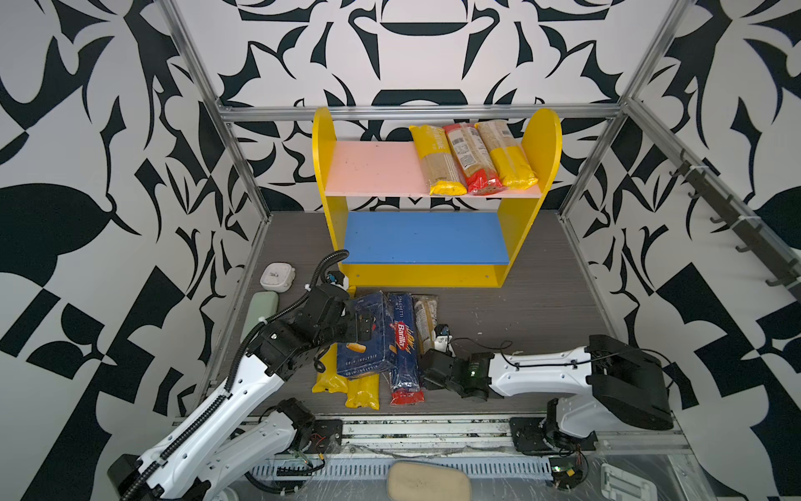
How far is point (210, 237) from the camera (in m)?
0.943
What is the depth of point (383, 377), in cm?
84.4
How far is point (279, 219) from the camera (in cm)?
124.2
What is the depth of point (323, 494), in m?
0.682
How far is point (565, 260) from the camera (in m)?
1.142
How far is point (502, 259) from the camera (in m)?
0.914
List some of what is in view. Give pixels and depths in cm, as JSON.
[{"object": "red end spaghetti bag", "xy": [474, 159], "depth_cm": 72.9}, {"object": "yellow end spaghetti bag", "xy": [514, 167], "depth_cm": 71.9}, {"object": "white round device", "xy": [276, 277], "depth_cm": 100.1}, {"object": "white plastic clip", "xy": [617, 484], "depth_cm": 67.7}]
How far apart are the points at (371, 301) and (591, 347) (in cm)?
53.3
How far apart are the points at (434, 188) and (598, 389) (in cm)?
44.4
